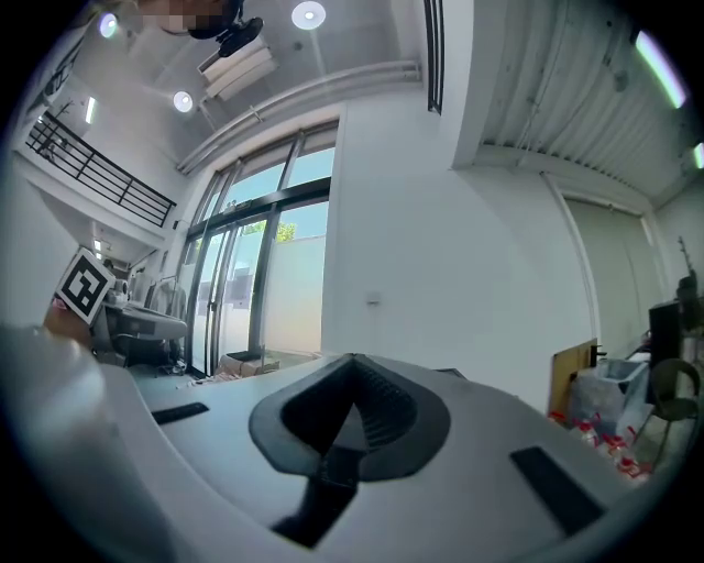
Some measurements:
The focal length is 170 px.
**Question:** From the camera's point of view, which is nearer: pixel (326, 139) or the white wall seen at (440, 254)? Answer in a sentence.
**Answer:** Looking at pixel (326, 139) and the white wall seen at (440, 254), what sits nearer the lens is the white wall seen at (440, 254).

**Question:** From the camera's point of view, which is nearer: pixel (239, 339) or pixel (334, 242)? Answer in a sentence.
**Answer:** Looking at pixel (239, 339) and pixel (334, 242), what sits nearer the lens is pixel (334, 242).

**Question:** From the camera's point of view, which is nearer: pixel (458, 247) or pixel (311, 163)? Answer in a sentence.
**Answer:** Looking at pixel (458, 247) and pixel (311, 163), what sits nearer the lens is pixel (458, 247).

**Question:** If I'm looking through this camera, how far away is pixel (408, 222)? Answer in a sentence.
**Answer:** The camera is separated from pixel (408, 222) by 123 centimetres.

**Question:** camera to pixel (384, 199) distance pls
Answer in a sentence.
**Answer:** The depth of pixel (384, 199) is 134 centimetres.

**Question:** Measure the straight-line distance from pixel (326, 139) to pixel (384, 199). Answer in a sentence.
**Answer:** The direct distance between pixel (326, 139) and pixel (384, 199) works out to 232 centimetres.

